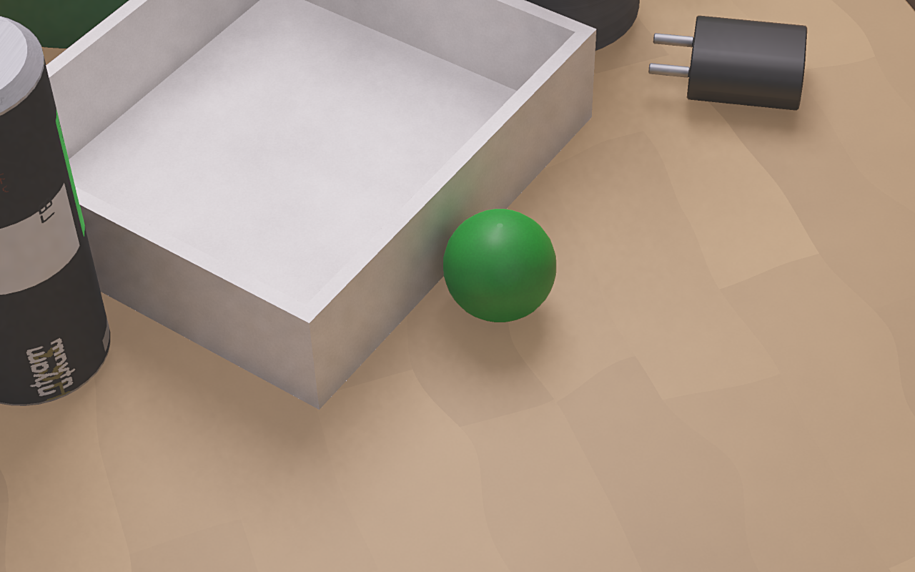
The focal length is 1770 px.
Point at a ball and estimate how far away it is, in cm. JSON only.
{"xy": [500, 265], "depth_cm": 60.0}
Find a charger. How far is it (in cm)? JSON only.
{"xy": [741, 62], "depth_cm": 68.9}
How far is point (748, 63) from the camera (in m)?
0.688
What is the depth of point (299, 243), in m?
0.652
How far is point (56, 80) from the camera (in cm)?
65.9
